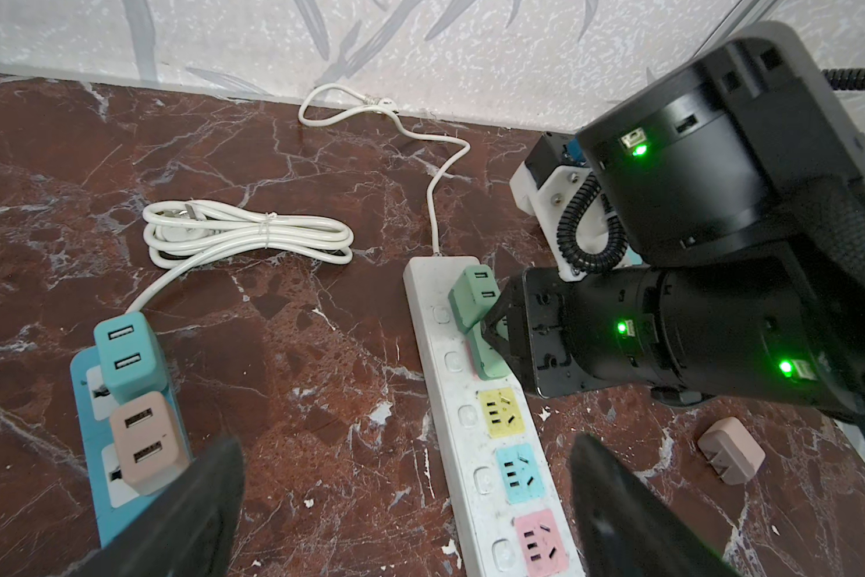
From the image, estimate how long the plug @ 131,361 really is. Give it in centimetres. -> 4.6 cm
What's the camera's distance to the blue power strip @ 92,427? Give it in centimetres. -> 24.1 cm
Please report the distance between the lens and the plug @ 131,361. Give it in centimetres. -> 22.7 cm
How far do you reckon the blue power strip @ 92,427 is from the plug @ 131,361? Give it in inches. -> 2.2 in
